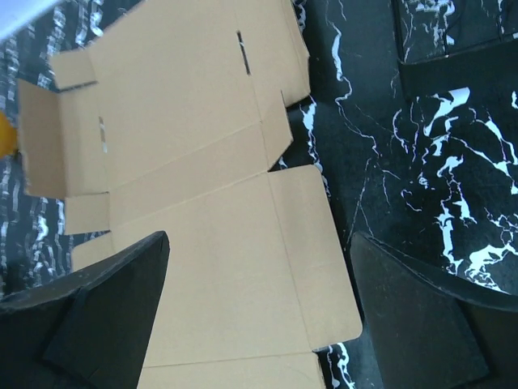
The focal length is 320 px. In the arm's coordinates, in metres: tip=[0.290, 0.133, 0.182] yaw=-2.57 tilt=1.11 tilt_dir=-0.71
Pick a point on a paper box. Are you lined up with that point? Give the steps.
Paper box: pixel (163, 134)
Where the gripper would land, going straight down: (348, 243)
Error right in the image ≈ -0.232 m
Error up in the image ≈ 0.146 m
Image right, in the arm's axes = (cos(yaw), sin(yaw)) = (cos(-2.57), sin(-2.57)) = (-0.841, -0.541)
Image up, in the arm's axes = (-sin(yaw), cos(yaw)) = (0.541, -0.841)
Move = error right × image right + error up × image up = -0.232 × (-0.841, -0.541) + 0.146 × (0.541, -0.841) = (0.274, 0.003) m
New position = tip + move = (0.290, 0.133) + (0.274, 0.003) = (0.564, 0.136) m
Distance to move = √(0.274² + 0.003²) = 0.274 m
Lined up (within 0.02 m)? 0.274 ≥ 0.02, so no
